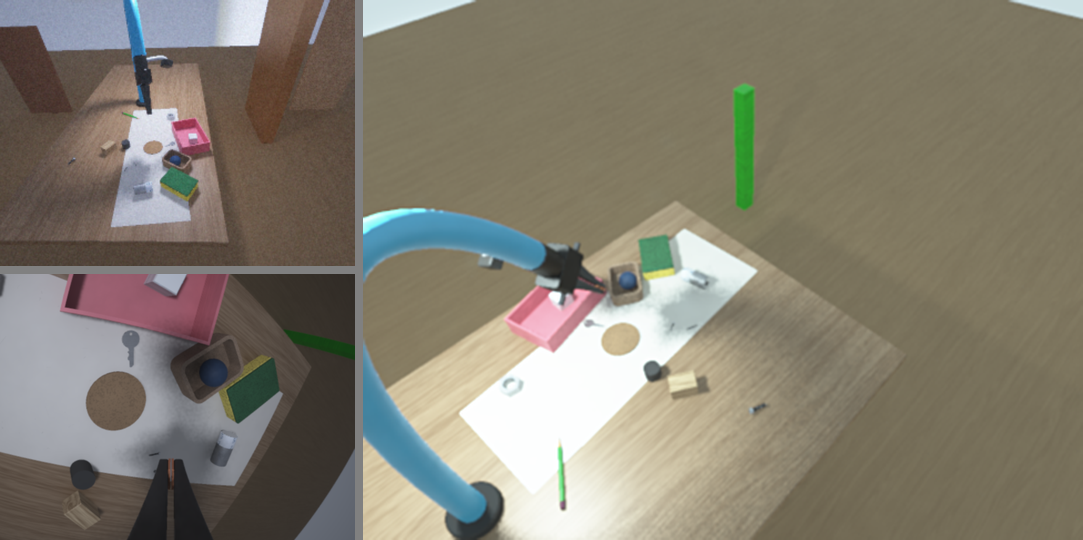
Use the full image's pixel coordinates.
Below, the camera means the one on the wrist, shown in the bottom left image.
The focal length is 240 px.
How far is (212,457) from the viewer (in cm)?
43.6

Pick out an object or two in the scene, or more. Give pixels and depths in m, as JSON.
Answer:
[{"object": "bolt", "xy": [155, 454], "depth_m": 0.383}, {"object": "cap", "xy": [82, 475], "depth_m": 0.305}, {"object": "ball", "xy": [213, 372], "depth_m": 0.331}, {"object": "key", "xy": [130, 344], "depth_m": 0.300}, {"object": "tray", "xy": [193, 369], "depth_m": 0.359}, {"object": "cube", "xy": [166, 279], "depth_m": 0.254}]

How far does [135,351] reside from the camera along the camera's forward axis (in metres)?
0.310

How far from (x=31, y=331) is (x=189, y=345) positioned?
0.218 m

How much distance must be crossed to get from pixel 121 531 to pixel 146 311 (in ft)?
1.299

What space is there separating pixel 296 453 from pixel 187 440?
2213 millimetres

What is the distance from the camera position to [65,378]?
0.278m

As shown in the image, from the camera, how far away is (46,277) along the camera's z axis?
0.222 m

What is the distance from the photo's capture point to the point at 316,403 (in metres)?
2.079

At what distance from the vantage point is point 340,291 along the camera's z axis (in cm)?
171.2

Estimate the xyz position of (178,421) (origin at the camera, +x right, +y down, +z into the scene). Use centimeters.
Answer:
(0.2, 2.4, 38.6)

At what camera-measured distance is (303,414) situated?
2019 mm

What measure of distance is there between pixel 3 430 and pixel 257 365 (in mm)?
404

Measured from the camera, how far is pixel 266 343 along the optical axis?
416 mm

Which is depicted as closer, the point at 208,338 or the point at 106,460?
the point at 208,338

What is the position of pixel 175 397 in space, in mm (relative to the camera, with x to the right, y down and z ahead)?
(-3, -15, 365)

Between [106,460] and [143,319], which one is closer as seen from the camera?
[143,319]
